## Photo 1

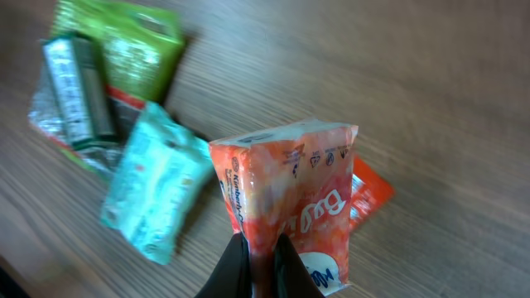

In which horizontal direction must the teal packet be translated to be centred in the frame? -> right
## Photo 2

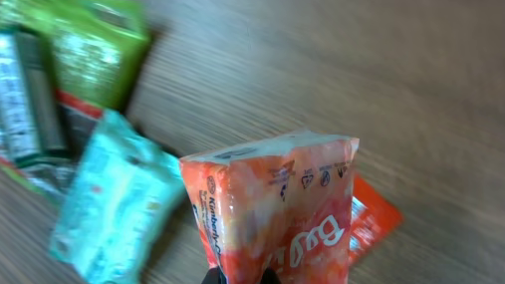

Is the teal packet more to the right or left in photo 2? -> left
